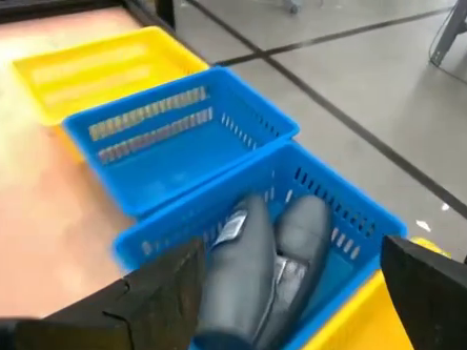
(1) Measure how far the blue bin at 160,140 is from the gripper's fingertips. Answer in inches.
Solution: Close to 9.6 inches.
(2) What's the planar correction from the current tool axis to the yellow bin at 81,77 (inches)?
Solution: It's 7.5 inches left and 1.7 inches up in the gripper's frame.
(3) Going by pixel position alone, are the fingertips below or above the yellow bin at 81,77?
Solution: In the frame, the fingertips are below the yellow bin at 81,77.
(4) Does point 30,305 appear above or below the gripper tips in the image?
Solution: In the image, point 30,305 is below the gripper tips.
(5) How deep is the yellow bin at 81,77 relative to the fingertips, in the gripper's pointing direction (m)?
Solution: I'd say 0.264 metres.
